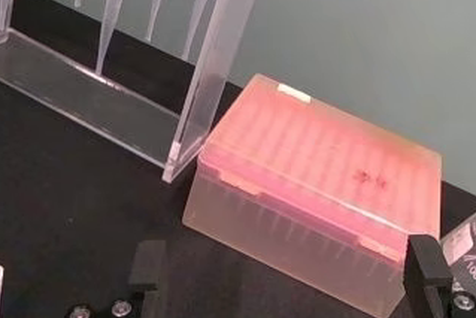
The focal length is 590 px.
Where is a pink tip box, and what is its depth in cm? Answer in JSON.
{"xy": [308, 188], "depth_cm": 26.6}
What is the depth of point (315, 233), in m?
0.271
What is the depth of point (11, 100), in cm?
33.6
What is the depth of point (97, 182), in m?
0.303
